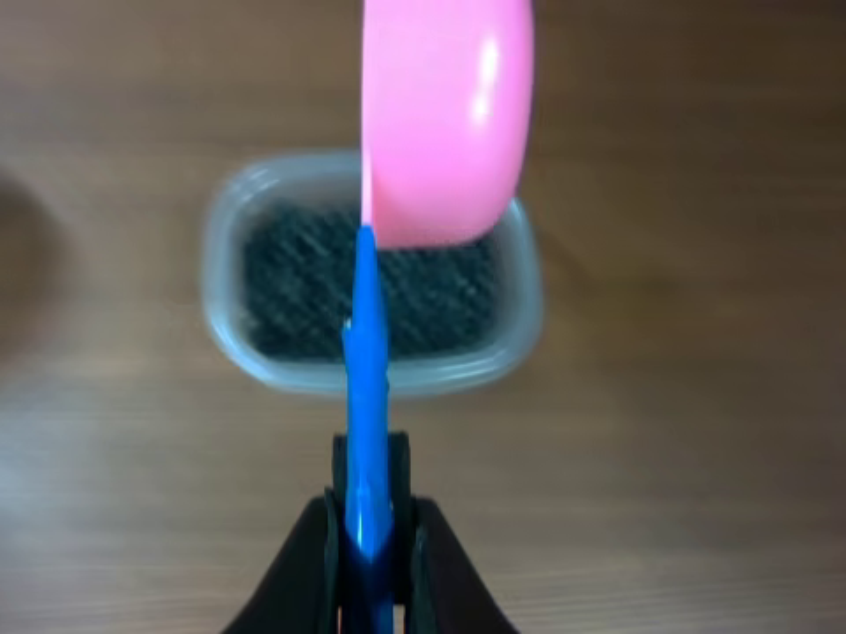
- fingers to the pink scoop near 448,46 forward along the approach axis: 0.05 m
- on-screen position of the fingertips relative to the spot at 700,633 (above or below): above
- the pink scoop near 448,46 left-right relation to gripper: right
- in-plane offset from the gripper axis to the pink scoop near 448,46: right: 0.01 m and up: 0.07 m
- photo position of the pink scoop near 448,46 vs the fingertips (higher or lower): higher
